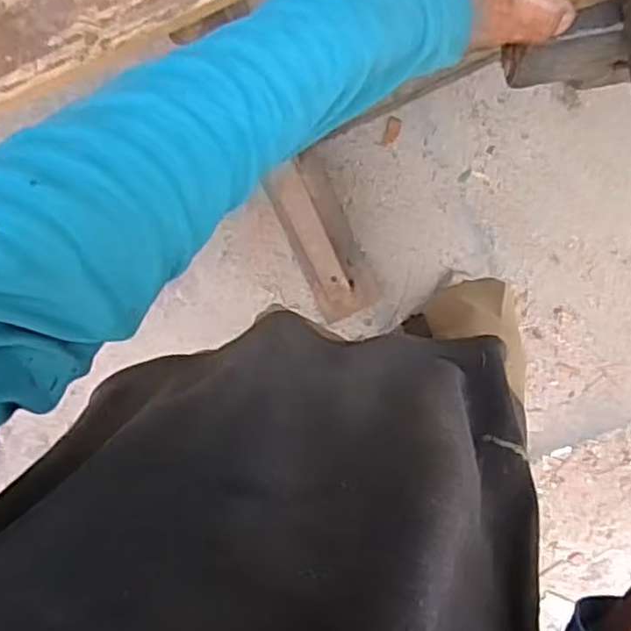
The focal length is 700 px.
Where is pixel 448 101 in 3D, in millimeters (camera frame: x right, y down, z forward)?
(236, -371, 1248)

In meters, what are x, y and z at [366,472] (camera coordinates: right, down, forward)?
(0.024, 0.073, 0.317)

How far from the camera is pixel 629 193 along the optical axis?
1.226 meters

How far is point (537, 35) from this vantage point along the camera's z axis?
398 millimetres

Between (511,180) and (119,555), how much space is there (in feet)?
3.799

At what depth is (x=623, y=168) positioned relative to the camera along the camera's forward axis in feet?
4.022

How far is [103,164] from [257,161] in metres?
0.074

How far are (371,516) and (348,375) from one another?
0.602 feet

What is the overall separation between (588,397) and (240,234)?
695mm

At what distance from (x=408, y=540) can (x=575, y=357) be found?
42.19 inches

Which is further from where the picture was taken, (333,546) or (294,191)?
(294,191)

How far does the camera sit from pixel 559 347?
124.9cm

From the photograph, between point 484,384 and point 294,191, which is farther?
point 294,191

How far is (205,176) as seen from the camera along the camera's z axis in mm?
317

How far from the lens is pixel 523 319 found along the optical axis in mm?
1259

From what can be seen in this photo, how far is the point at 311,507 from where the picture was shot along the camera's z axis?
0.888 feet

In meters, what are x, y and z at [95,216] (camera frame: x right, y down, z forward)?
(-0.087, -0.038, 0.287)

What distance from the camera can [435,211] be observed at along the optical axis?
126.9 centimetres

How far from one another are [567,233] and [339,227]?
1.337 ft

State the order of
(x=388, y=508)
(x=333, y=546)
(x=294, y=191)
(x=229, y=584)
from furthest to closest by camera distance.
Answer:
(x=294, y=191) > (x=388, y=508) > (x=333, y=546) > (x=229, y=584)

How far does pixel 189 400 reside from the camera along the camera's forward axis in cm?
40.0

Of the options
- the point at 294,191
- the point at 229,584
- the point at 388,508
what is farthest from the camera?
the point at 294,191
